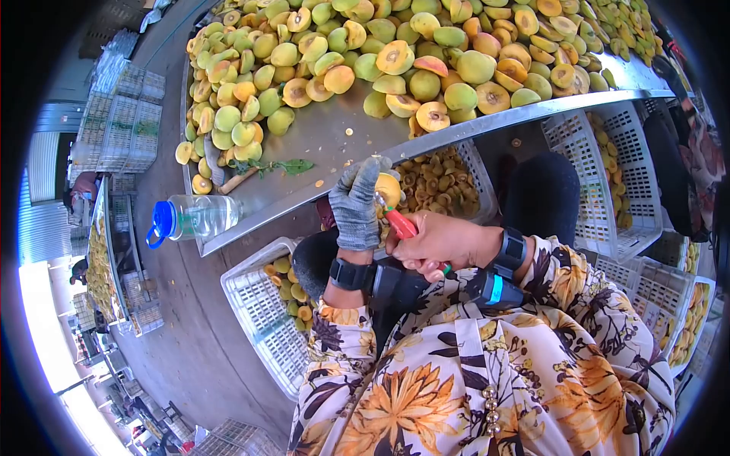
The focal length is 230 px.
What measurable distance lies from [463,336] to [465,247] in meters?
0.096

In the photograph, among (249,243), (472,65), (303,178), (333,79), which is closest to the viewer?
(472,65)

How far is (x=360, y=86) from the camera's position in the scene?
1.357 feet

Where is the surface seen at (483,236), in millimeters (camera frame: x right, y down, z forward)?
(119, 1, 240)

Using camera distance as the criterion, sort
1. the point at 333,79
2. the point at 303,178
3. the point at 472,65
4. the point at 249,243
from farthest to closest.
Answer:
the point at 249,243
the point at 303,178
the point at 333,79
the point at 472,65

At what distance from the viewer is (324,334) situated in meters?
0.290

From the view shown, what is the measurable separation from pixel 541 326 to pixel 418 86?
388 mm

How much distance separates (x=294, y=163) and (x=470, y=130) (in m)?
0.334

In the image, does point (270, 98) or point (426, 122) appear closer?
point (426, 122)

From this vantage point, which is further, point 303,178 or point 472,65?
point 303,178

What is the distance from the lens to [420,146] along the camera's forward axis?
13.35 inches

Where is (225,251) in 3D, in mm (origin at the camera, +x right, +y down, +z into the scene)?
(-742, 77, 987)

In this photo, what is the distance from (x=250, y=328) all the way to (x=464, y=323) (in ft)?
2.459

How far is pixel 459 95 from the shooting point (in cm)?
31.5

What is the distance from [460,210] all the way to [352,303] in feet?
1.256

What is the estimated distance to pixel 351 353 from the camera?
1.000ft

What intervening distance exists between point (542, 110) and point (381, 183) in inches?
12.45

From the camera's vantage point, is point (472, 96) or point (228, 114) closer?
point (472, 96)

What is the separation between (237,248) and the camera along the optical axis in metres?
0.966

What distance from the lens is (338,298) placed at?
0.299 meters

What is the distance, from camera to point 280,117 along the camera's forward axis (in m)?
0.410

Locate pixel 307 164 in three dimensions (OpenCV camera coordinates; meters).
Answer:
(-0.134, -0.140, 0.431)

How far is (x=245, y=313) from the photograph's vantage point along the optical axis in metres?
0.705
